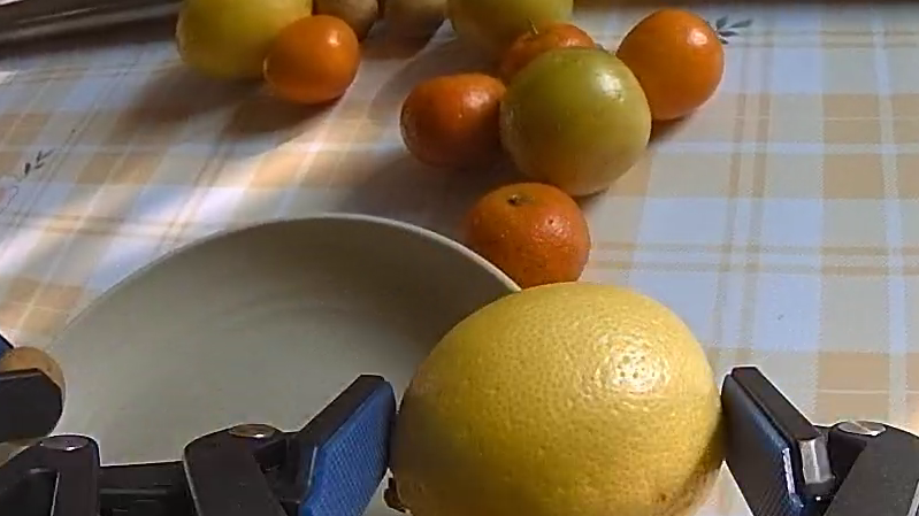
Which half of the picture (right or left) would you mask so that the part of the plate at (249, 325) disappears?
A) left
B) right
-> A
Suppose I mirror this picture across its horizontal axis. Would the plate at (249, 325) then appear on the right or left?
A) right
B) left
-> B
